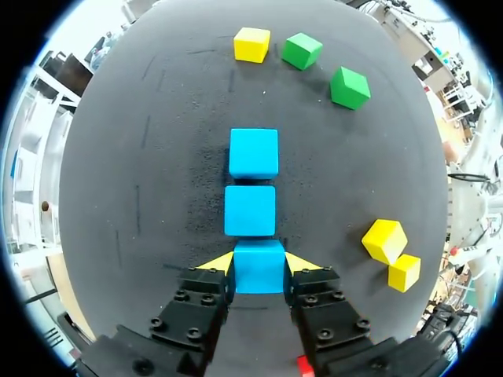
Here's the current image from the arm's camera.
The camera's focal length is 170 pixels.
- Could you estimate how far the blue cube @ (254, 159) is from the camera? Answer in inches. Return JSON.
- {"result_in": 4}
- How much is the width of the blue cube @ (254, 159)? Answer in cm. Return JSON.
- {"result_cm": 3}
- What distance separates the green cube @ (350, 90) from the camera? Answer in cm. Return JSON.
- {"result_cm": 11}
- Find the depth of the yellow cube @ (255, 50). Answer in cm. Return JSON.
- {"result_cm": 12}
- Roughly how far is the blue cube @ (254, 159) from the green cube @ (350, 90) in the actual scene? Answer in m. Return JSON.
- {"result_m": 0.11}
